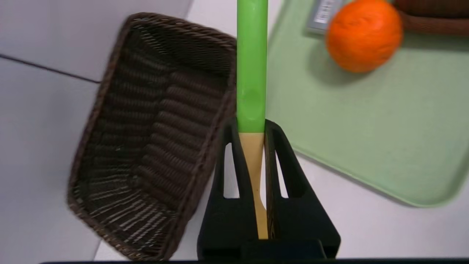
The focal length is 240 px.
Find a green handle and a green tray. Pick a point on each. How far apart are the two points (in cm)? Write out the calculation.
Green handle: pixel (251, 81), depth ~ 10.9 cm
Green tray: pixel (378, 122), depth ~ 28.1 cm
Offset across the image ~ 16.6 cm
Depth offset = 28.1 - 10.9 = 17.2 cm
Total distance = sqrt(offset across the image**2 + depth offset**2) = sqrt(16.6**2 + 17.2**2) = 23.9 cm
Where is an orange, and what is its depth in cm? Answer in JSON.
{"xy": [364, 37], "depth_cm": 23.0}
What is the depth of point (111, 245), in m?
0.306
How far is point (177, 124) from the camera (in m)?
0.392
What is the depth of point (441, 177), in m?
0.253
